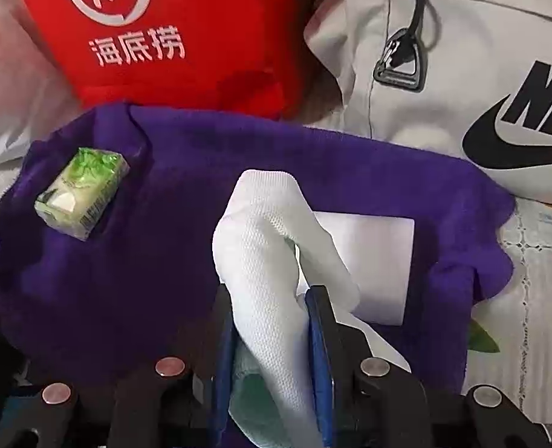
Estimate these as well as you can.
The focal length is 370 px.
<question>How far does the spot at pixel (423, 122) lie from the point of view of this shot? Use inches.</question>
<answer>approximately 8.4 inches</answer>
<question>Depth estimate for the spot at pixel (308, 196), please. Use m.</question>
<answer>approximately 0.249 meters</answer>
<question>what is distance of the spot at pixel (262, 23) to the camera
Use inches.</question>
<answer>approximately 8.7 inches</answer>
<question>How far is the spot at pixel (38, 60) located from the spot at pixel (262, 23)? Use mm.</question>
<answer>approximately 256 millimeters</answer>
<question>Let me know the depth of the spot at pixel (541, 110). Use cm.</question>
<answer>approximately 17.0 centimeters</answer>
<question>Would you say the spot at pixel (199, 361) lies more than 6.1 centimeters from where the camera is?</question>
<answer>yes</answer>
